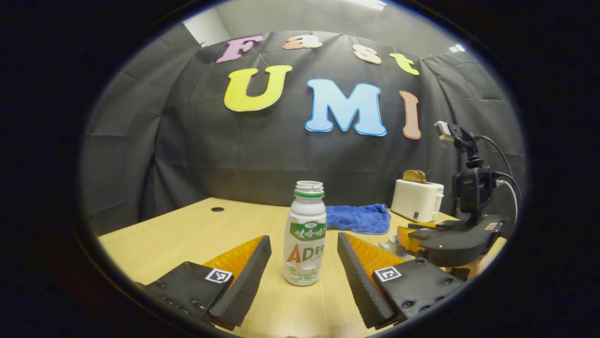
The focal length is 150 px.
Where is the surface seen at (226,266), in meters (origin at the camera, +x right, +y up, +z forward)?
(-0.058, -0.081, 0.080)

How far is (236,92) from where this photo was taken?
578 mm

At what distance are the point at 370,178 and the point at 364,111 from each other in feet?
1.177

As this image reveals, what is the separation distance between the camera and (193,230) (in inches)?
12.77

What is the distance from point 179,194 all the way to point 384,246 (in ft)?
3.076

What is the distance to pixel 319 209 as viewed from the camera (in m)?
0.189

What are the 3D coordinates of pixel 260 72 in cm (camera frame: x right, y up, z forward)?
(-20.9, 55.1, 57.4)

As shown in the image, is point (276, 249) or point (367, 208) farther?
point (367, 208)

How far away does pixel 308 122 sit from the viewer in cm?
61.1

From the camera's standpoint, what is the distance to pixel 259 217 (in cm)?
51.2

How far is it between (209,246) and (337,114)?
0.705 m

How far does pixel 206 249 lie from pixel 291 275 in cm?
22.2

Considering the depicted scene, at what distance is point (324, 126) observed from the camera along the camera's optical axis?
2.019ft

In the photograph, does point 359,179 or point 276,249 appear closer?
point 276,249

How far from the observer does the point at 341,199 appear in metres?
0.667

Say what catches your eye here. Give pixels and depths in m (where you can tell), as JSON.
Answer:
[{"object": "water bottle", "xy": [305, 235]}, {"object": "bench", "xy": [187, 235], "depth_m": 0.289}]

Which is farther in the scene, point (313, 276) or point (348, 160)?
point (348, 160)

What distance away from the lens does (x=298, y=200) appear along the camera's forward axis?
0.618 feet
